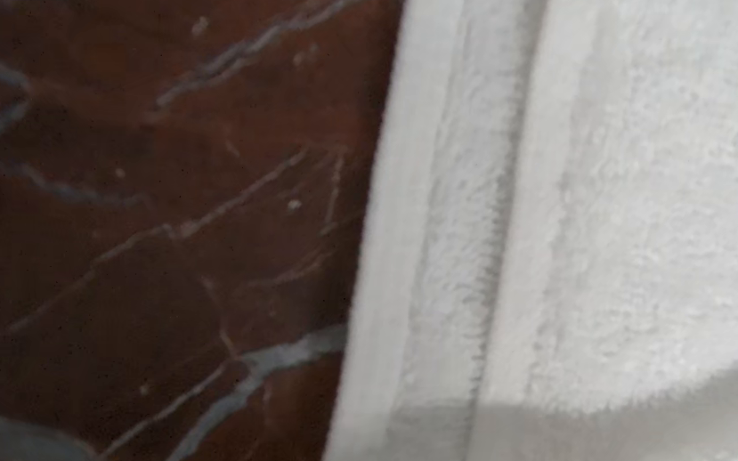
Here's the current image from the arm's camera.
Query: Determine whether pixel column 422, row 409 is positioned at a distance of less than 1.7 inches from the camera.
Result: No
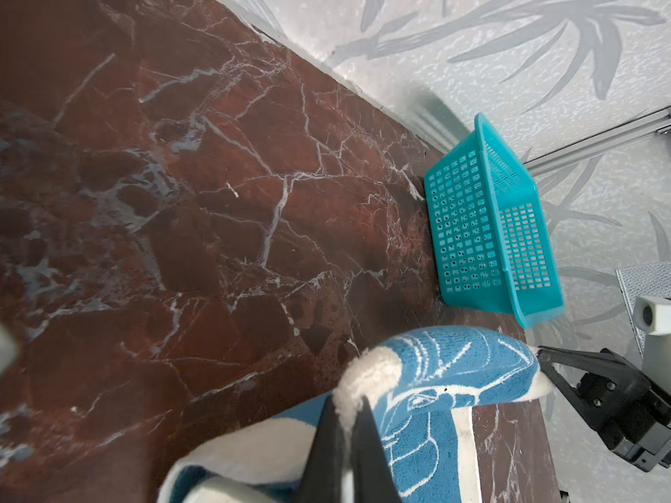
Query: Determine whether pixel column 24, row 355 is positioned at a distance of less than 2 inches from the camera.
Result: No
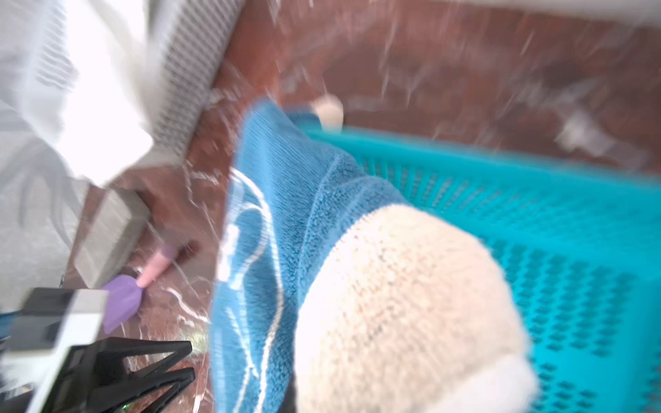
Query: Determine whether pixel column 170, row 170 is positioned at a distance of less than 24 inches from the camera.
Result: Yes
